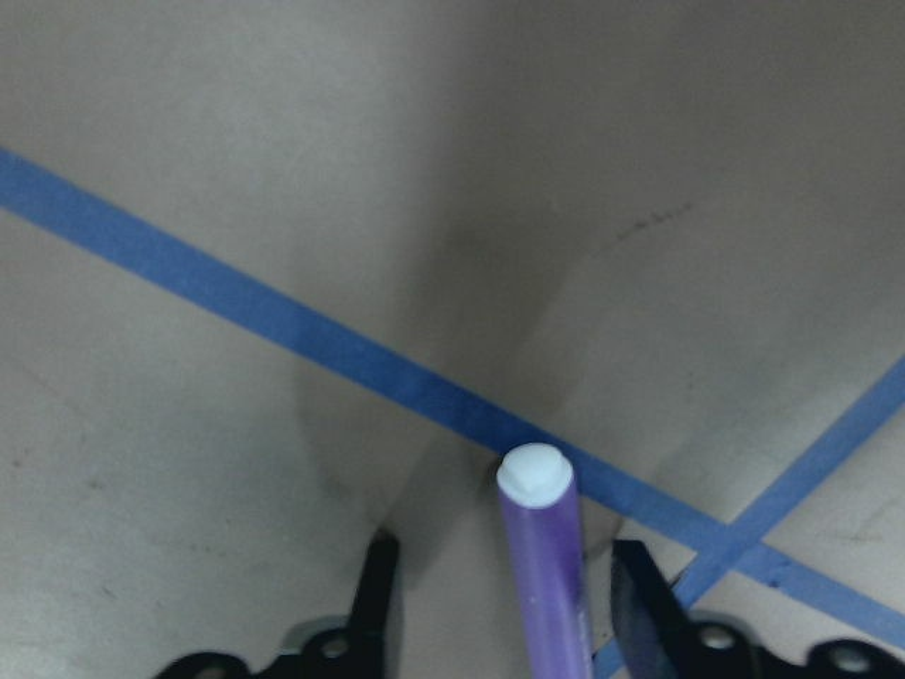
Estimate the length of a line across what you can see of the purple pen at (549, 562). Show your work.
Actual size ≈ 1.5 cm
Opposite edges: (513, 568), (582, 557)
Size in the image = sqrt((582 - 513)^2 + (568 - 557)^2) = 70 px
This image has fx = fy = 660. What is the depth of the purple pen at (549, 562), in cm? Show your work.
Distance from the camera = focal length * actual size / size in the image = 660 * 1.5 / 70 = 14.1 cm
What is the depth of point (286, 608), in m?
0.158
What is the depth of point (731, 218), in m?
0.119
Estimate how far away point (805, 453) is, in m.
0.145
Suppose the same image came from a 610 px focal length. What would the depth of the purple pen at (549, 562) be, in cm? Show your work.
Distance from the camera = focal length * actual size / size in the image = 610 * 1.5 / 70 = 13.1 cm
